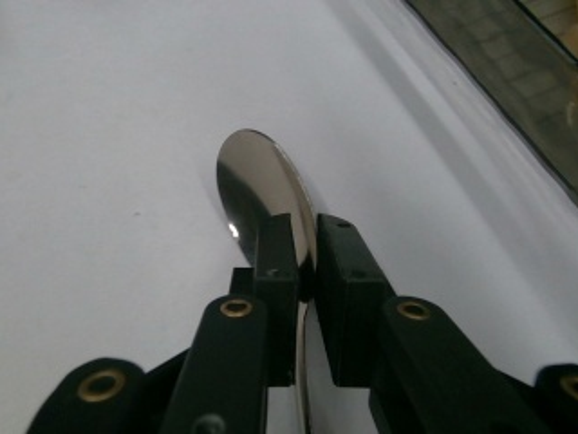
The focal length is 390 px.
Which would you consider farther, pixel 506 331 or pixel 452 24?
pixel 452 24

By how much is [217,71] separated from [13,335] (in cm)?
11.4

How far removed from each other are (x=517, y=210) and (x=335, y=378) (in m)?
0.091

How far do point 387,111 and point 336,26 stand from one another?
0.154ft

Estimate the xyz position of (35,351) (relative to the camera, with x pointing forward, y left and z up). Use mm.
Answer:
(107, 73, -39)

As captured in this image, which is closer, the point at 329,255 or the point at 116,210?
the point at 329,255

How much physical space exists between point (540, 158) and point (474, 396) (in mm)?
114

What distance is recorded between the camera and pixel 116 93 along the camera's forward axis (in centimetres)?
14.6

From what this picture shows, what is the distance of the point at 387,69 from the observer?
15.5 cm

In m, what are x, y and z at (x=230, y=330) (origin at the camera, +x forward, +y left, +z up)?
(0.062, 0.009, -0.018)

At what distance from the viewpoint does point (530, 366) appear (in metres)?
0.112

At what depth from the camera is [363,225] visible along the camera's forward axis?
0.418ft

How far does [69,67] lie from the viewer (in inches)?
5.93

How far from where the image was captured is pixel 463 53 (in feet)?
0.492

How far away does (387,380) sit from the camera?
0.221 feet

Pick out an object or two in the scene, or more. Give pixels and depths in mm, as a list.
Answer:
- metal spoon (261, 176): 109 mm

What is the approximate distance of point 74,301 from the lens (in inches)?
4.46

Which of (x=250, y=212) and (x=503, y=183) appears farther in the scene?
(x=503, y=183)
